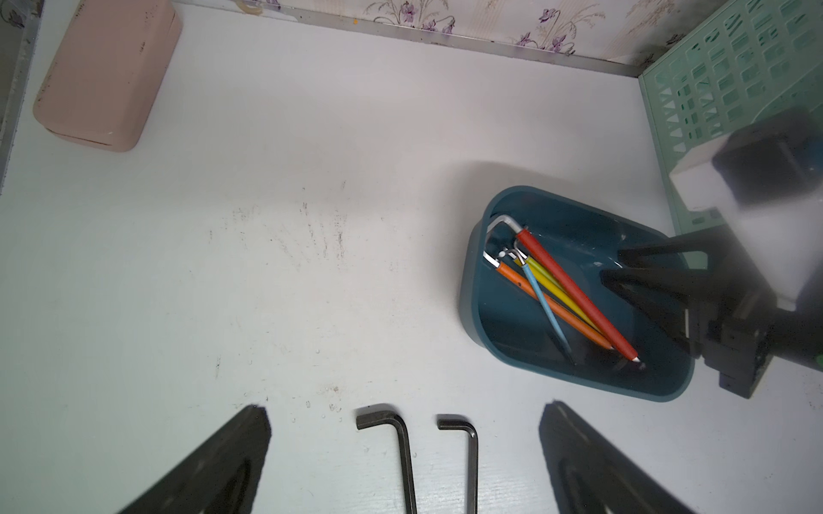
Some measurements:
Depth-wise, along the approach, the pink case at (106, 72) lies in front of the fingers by 0.249m.
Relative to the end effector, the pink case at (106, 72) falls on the left.
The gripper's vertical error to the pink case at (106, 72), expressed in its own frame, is 0.108m up.
